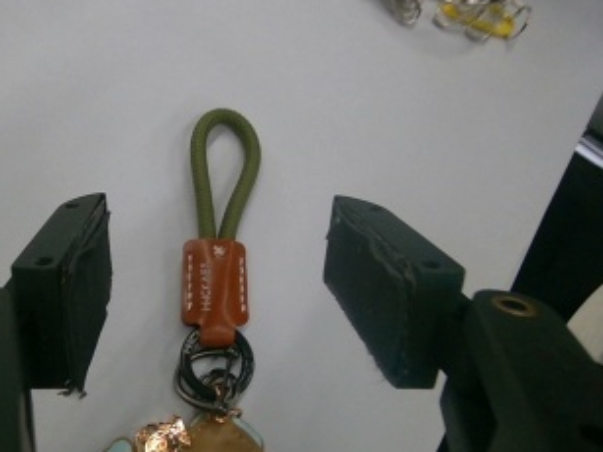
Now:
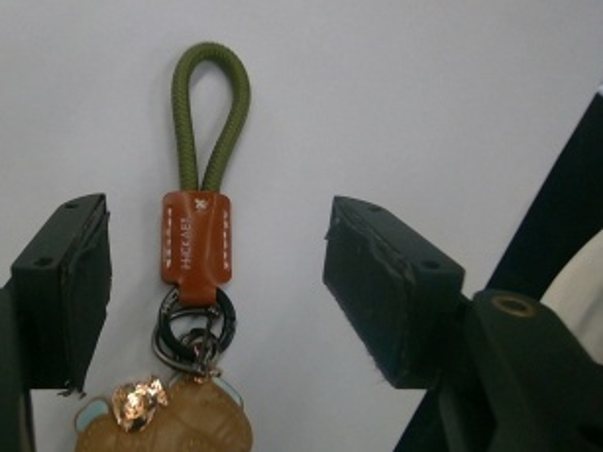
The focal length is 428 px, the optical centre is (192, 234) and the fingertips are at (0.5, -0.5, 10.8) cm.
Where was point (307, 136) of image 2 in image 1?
[313, 191]
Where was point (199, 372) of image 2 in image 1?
[220, 409]
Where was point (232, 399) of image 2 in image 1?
[253, 440]
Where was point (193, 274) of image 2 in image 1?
[212, 316]
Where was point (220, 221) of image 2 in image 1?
[237, 266]
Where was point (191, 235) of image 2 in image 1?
[210, 279]
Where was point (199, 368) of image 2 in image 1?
[220, 406]
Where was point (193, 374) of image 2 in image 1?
[214, 412]
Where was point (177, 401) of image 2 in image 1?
[199, 441]
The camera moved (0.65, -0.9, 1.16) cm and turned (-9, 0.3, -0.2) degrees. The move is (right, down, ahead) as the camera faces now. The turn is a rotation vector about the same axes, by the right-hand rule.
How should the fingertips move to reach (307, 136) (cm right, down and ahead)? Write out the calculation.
In image 1: (313, 191)
Lens distortion: small
Corrected for the turn = (313, 191) rotated by (9, -0.3, 0.2) degrees = (314, 122)
Parallax in y = 122 - 136 = -14 px
Pixels from centre = 122 - 234 = -112 px
Depth = (focal length * move down - pixels from centre * move ahead) / parallax = (428 * (-0.9) - (-112) * 1.16) / (-14) = (-385.2 - (-129.92)) / (-14) = -255.28 / (-14) = 18.2 cm
Right of the camera = (x - centre x) * depth / focal length = (307 - 192) * 18.2 / 428 = 4.9 cm
Down from the camera = (y - centre y) * depth / focal length = (136 - 234) * 18.2 / 428 = -4.2 cm
From the fingertips = (right, down, depth) - fingertips = (4.9, -4.2, 18.2) - (0.5, -0.5, 10.8) = (4.4, -3.7, 7.4) cm
Between the fingers? no
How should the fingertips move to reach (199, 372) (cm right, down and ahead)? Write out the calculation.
In image 1: (220, 409)
Lens distortion: small
Corrected for the turn = (220, 409) rotated by (9, -0.3, 0.2) degrees = (216, 335)
Parallax in y = 335 - 372 = -37 px
Pixels from centre = 335 - 234 = 101 px
Depth = (focal length * move down - pixels from centre * move ahead) / parallax = (428 * (-0.9) - 101 * 1.16) / (-37) = (-385.2 - 117.16) / (-37) = -502.36 / (-37) = 13.6 cm
Right of the camera = (x - centre x) * depth / focal length = (199 - 192) * 13.6 / 428 = 0.2 cm
Down from the camera = (y - centre y) * depth / focal length = (372 - 234) * 13.6 / 428 = 4.4 cm
From the fingertips = (right, down, depth) - fingertips = (0.2, 4.4, 13.6) - (0.5, -0.5, 10.8) = (-0.3, 4.9, 2.8) cm
Between the fingers? no
